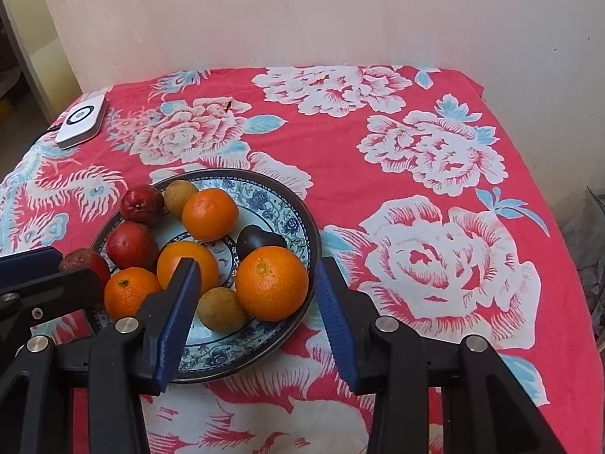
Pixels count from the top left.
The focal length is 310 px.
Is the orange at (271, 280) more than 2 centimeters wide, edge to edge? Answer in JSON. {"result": true}
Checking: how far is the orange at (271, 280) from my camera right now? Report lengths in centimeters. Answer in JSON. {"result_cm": 13.0}
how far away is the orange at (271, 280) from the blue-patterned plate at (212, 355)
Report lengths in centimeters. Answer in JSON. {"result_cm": 5.1}
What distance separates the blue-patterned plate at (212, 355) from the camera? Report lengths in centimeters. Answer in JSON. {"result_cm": 13.5}
